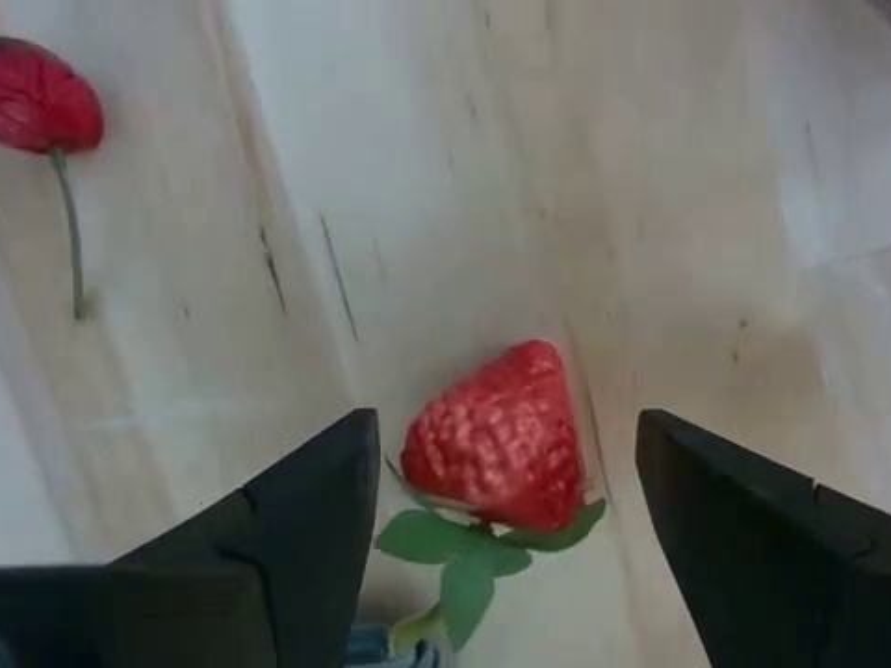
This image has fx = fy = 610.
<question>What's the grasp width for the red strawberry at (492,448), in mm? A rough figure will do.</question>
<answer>approximately 29 millimeters</answer>
